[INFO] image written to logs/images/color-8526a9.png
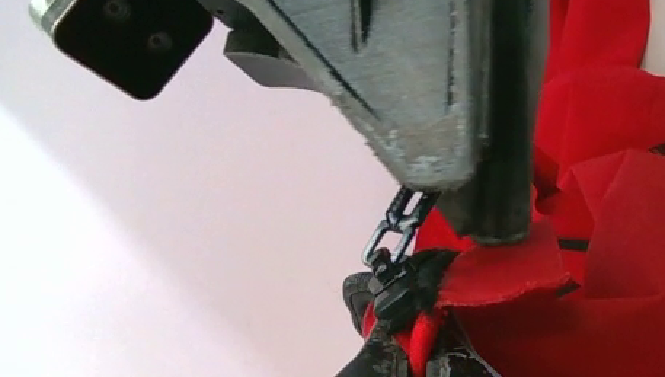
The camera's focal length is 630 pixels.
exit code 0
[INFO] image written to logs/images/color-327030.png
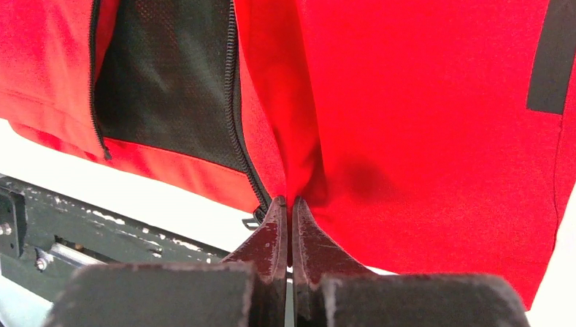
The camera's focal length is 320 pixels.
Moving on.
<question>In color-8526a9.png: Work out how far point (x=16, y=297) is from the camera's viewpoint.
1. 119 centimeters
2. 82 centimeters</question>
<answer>2.</answer>
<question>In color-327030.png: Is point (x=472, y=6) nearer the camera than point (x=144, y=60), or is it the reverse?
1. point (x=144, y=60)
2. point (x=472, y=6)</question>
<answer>2.</answer>
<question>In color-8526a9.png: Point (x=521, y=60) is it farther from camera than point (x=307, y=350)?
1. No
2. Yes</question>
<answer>1.</answer>
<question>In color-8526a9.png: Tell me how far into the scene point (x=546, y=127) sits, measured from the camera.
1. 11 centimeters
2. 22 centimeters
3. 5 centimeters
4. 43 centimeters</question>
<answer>4.</answer>
